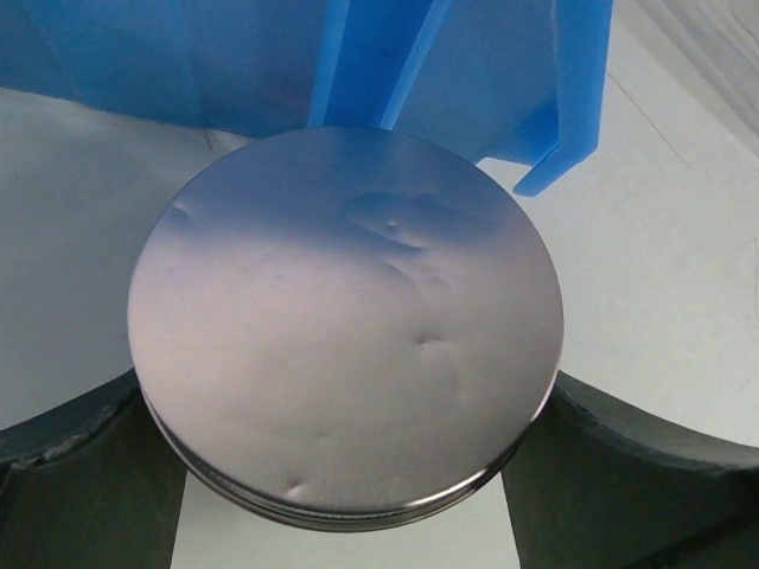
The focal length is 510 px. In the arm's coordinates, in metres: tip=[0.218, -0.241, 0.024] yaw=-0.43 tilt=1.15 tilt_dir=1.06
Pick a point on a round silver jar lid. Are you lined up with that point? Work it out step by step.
Round silver jar lid: at (345, 320)
Going straight down, the gripper lands at: (349, 346)
Gap right in the picture: about -0.010 m
Gap up in the picture: about -0.004 m
Picture right, in the arm's axes = (cos(yaw), sin(yaw)) = (cos(-0.43), sin(-0.43)) = (0.909, -0.417)
Picture up, in the arm's axes = (-sin(yaw), cos(yaw)) = (0.417, 0.909)
Move = gap right * picture right + gap up * picture up = -0.010 * (0.909, -0.417) + (-0.004) * (0.417, 0.909) = (-0.011, 0.001) m
Target = tip + move = (0.218, -0.241) + (-0.011, 0.001) = (0.207, -0.240) m
Length of the move = sqrt((-0.011)^2 + 0.001^2) = 0.011 m
Lined up (within 0.02 m)? 0.011 < 0.02, so yes
